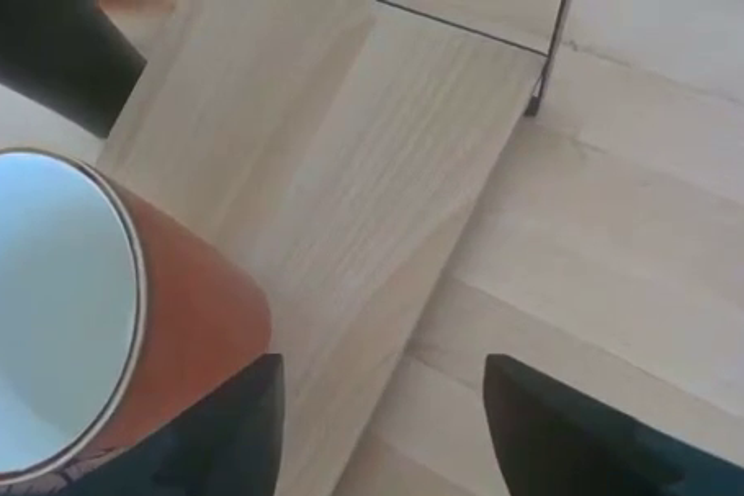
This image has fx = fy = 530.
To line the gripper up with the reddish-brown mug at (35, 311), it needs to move 10.1 centimeters left.
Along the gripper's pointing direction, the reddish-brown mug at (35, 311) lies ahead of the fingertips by 4.6 centimeters.
